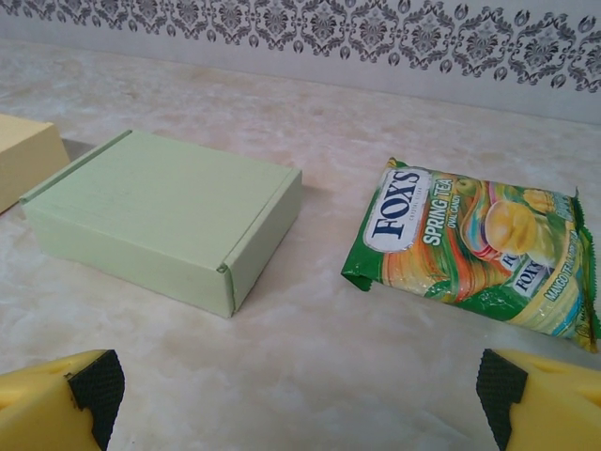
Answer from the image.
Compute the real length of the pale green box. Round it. 16 centimetres
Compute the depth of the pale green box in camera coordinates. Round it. 22 centimetres
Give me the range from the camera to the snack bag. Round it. 23 centimetres
